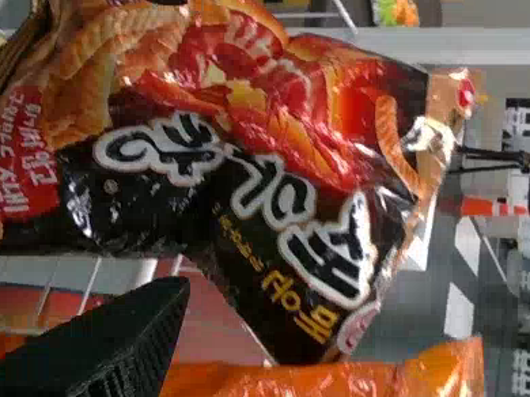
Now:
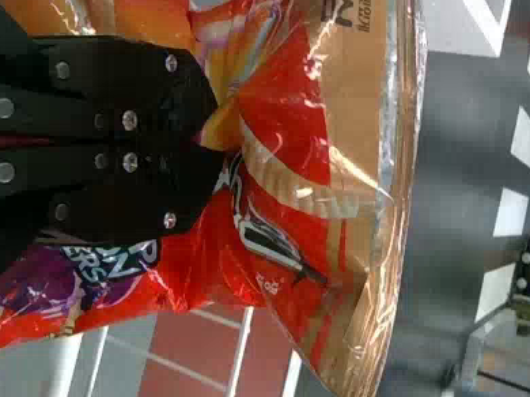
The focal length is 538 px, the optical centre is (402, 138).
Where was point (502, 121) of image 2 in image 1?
[433, 298]
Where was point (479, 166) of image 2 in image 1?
[412, 350]
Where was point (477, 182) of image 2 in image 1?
hidden
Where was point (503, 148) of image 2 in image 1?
[436, 326]
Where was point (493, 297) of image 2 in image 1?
out of view
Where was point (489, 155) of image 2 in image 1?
[423, 336]
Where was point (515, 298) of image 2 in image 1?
out of view
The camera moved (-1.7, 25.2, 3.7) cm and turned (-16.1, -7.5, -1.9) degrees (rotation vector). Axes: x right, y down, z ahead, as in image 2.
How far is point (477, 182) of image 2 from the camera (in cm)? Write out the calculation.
In image 1: hidden, so can't triangulate
Depth ≈ 497.0 cm
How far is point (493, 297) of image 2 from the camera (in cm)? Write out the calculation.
In image 1: out of view, so can't triangulate
Depth ≈ 625.5 cm
